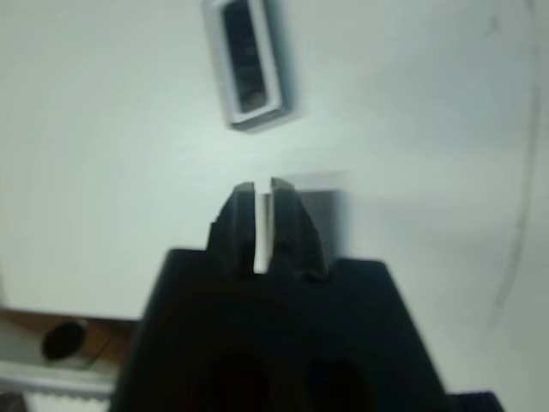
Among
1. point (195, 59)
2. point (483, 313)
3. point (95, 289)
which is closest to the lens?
point (483, 313)

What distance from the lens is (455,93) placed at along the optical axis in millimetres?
164

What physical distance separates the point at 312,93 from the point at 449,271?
167mm

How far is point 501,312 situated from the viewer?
170 millimetres

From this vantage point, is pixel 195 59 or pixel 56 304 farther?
pixel 56 304

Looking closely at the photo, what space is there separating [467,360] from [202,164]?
27.2cm

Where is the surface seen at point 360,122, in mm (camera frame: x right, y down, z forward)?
(74, -64, 190)

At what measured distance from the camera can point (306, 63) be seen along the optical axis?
0.201 m

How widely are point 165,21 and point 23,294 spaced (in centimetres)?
50.3

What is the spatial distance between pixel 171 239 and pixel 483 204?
0.276 m

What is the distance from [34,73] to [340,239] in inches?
18.47

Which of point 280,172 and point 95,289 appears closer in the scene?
point 280,172

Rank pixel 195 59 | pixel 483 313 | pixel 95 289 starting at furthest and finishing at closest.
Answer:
pixel 95 289
pixel 195 59
pixel 483 313

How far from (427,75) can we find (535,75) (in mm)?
61

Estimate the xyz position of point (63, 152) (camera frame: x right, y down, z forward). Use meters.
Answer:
(-0.270, -0.075, 0.341)

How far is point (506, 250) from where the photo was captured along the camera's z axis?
0.539 feet

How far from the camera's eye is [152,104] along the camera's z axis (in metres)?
0.270

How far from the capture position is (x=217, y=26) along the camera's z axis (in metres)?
0.208

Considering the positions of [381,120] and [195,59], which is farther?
[195,59]

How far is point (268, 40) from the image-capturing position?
7.49 inches

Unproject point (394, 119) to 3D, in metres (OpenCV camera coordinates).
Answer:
(0.095, -0.063, 0.181)

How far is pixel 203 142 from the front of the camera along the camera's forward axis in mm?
249

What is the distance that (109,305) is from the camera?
33.9 centimetres
